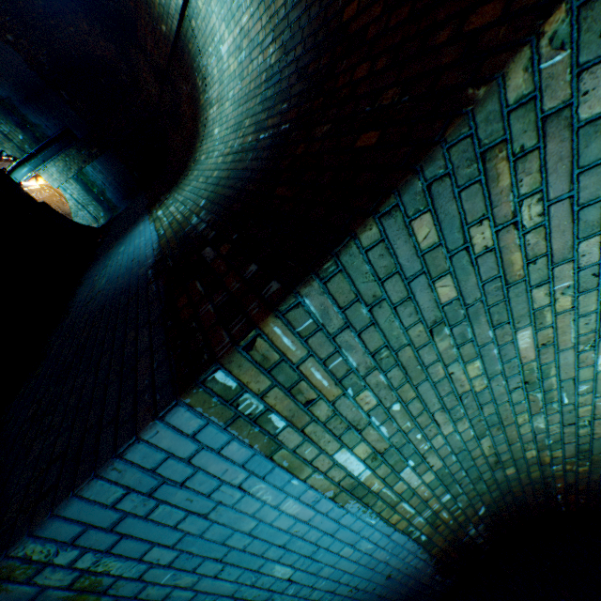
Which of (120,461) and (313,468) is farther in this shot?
(313,468)

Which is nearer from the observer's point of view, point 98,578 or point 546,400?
point 98,578

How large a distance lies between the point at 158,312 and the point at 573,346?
228 centimetres

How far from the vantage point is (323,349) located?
1.22 meters

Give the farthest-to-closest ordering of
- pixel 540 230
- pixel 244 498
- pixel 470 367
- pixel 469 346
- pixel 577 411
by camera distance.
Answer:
pixel 577 411, pixel 470 367, pixel 469 346, pixel 244 498, pixel 540 230

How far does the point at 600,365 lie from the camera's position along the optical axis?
1.68 m

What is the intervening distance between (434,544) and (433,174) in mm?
3160

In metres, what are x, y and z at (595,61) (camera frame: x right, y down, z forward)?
(0.81, -0.66, 0.83)

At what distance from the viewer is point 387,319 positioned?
1268 millimetres

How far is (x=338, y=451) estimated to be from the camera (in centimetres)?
154

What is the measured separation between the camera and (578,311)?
1421 millimetres

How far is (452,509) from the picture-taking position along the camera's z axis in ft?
8.17

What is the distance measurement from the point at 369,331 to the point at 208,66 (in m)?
5.36

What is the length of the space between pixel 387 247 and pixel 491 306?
2.16 feet

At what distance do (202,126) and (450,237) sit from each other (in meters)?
5.79

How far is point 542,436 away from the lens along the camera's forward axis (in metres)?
2.19

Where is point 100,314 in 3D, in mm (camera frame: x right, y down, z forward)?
(-1663, 113, 2492)

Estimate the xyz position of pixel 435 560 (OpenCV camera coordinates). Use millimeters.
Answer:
(1277, 2461, 2848)

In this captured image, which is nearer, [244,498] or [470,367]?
[244,498]

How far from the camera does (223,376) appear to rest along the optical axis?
108cm

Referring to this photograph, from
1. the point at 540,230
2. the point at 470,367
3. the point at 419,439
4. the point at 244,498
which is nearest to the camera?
the point at 540,230

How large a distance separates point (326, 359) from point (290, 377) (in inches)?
6.5

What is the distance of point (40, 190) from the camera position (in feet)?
77.2
